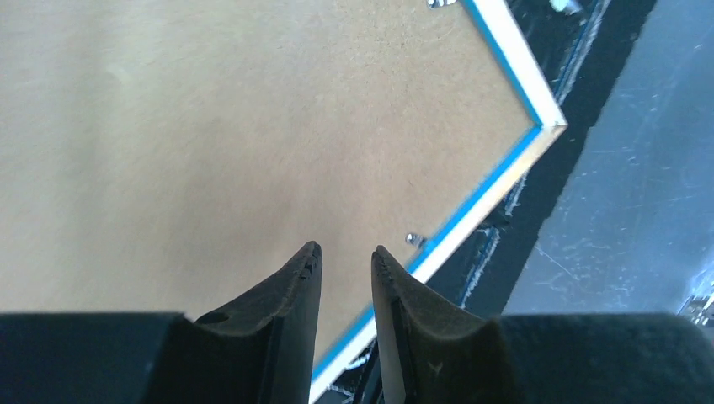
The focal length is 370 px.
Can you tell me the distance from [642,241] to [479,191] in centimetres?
27.6

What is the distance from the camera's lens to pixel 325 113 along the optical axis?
0.624 feet

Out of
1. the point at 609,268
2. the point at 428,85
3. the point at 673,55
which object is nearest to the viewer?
the point at 428,85

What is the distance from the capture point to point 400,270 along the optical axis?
11.1cm

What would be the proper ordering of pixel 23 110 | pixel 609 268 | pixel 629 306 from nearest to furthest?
1. pixel 23 110
2. pixel 609 268
3. pixel 629 306

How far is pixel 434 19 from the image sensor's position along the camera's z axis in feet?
0.63

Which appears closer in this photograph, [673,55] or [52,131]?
[52,131]

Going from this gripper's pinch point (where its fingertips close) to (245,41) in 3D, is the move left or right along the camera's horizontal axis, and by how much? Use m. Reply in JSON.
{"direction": "left", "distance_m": 0.045}

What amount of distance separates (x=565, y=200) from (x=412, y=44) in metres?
0.21

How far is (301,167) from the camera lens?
0.648 ft

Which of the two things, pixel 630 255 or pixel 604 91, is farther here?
pixel 630 255

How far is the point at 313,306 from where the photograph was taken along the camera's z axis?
0.385 feet

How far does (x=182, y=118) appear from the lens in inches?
6.53

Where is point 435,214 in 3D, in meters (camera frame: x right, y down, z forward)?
(0.058, 0.006, 0.248)

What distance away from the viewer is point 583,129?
28.3 cm

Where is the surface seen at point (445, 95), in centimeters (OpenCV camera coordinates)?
(5.6, -6.5, 21.4)

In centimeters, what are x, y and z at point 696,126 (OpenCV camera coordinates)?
(33.2, -7.6, 34.5)

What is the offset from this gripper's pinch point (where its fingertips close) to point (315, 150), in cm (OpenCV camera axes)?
(-1.7, -4.7, 4.7)

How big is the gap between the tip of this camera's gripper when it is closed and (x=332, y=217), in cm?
7.0

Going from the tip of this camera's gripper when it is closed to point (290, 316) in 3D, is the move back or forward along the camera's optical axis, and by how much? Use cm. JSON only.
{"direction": "back", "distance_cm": 7.3}

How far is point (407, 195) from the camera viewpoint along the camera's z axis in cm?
23.2

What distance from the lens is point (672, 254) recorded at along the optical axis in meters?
0.44

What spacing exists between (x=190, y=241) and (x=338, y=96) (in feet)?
0.36

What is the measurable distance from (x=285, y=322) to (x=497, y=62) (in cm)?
20.9

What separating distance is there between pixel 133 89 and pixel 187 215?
63mm

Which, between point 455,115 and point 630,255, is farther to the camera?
point 630,255

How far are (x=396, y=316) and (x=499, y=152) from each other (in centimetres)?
20.3
